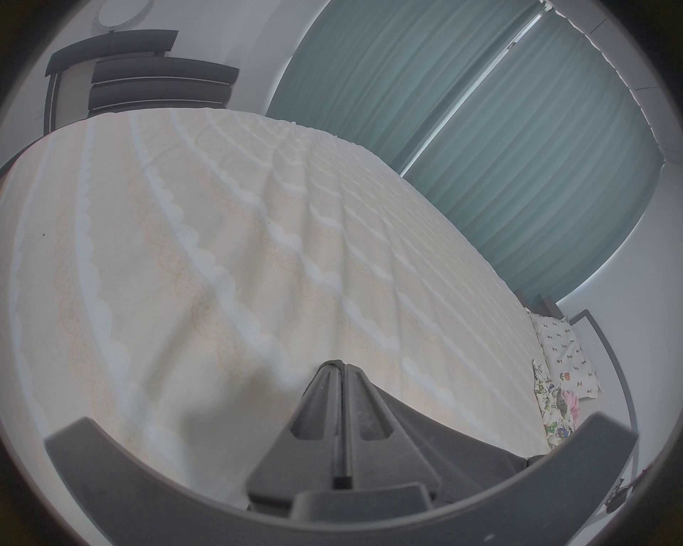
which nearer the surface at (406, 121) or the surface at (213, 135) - the surface at (213, 135)
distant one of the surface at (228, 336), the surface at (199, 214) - the surface at (199, 214)
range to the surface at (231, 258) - 12.5 cm
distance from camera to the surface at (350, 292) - 17.1 cm
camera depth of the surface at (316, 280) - 15.7 cm
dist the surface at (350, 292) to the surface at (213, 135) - 34.4 cm
